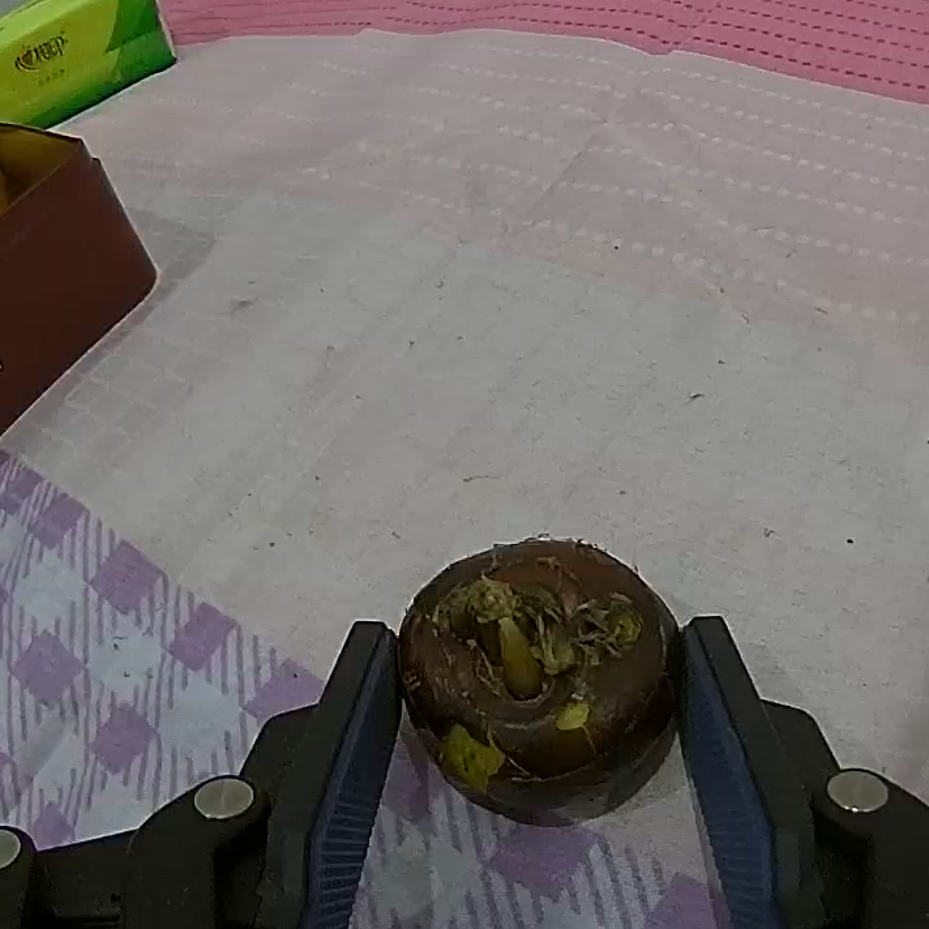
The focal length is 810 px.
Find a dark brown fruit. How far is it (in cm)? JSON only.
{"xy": [536, 649], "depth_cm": 10.5}
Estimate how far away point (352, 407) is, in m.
0.174
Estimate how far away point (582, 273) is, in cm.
19.2
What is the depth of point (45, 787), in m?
0.121
